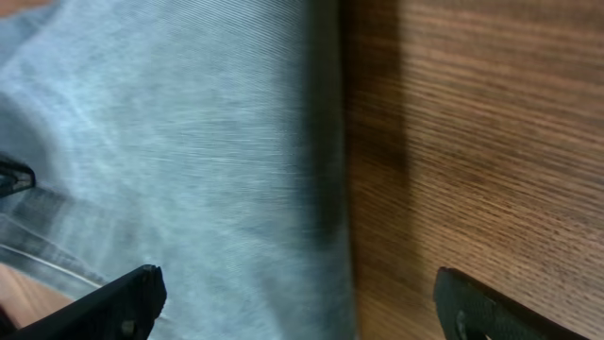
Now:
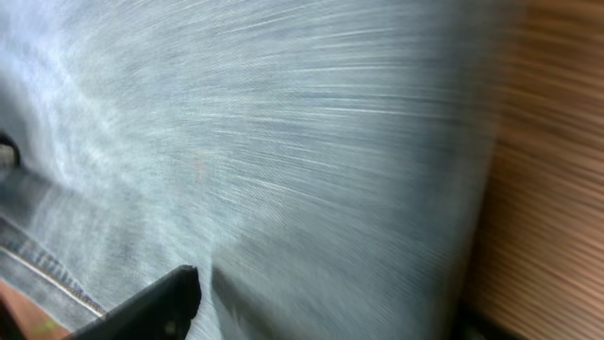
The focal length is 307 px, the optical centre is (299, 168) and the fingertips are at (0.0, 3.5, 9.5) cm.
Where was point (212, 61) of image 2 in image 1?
[180, 90]
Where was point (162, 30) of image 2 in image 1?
[145, 73]
